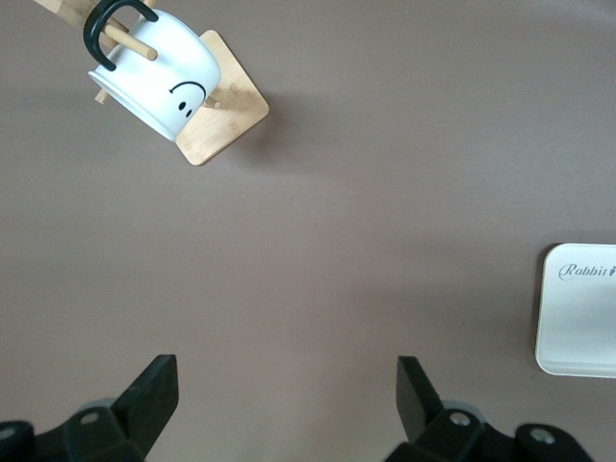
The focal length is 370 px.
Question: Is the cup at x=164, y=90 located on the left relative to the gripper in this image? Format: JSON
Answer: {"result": true}

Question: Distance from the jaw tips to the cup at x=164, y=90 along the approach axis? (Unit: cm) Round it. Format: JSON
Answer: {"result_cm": 18}

